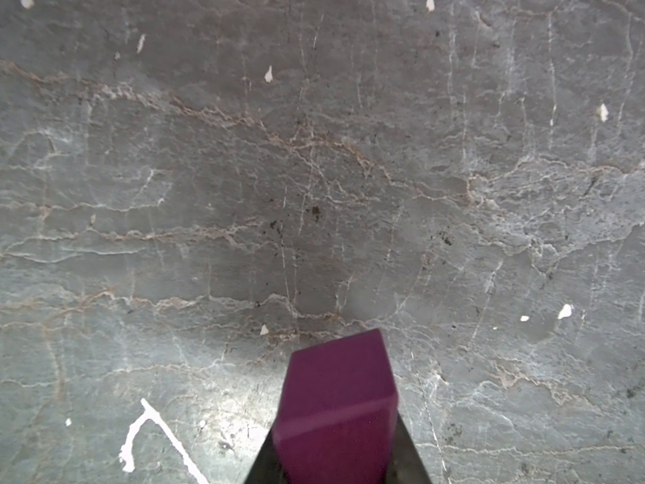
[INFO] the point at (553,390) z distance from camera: 13 centimeters
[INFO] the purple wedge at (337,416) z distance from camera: 6 centimeters
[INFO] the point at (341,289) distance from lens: 12 centimeters
